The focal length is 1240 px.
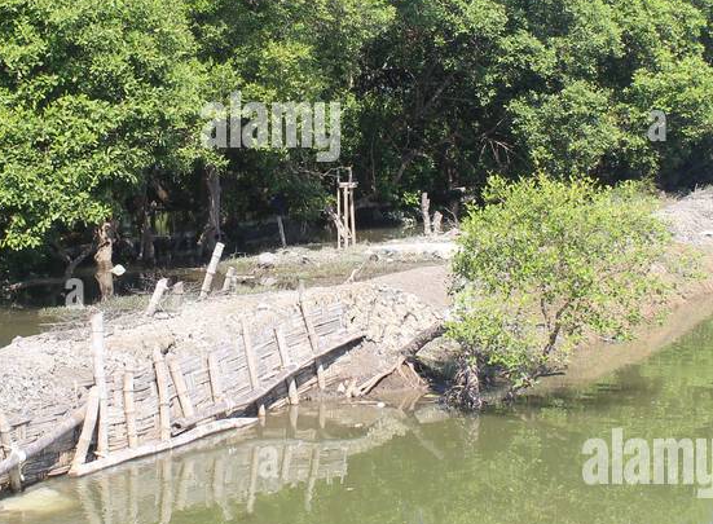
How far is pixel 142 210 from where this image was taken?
35.0 metres

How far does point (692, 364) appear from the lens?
2793 centimetres

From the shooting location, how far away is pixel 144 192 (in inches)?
1346

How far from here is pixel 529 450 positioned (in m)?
21.1

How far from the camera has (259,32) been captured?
33.2 metres

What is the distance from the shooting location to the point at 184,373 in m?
21.0

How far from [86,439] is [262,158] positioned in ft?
60.5

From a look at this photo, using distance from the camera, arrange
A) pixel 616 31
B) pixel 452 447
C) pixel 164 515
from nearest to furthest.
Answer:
pixel 164 515 < pixel 452 447 < pixel 616 31

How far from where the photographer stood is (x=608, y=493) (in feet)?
62.8

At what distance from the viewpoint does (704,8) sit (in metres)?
52.9

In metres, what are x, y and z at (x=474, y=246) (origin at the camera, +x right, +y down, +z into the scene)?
(2.19, -0.30, 23.47)

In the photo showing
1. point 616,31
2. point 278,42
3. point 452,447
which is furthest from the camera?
point 616,31

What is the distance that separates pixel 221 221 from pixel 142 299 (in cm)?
1043

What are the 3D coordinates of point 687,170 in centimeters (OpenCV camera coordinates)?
(1551, -436, 5935)

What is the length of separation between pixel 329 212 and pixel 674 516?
23.4 metres

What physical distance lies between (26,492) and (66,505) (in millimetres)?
689

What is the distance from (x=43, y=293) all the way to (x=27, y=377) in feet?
42.8

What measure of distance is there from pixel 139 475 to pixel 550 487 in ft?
20.7

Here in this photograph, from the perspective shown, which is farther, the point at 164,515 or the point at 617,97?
the point at 617,97

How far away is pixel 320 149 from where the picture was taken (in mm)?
39495

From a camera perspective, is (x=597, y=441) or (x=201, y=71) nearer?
(x=597, y=441)

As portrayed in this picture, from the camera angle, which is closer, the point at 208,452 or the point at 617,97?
the point at 208,452

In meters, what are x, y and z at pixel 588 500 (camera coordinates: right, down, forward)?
(3.40, 3.50, 18.84)
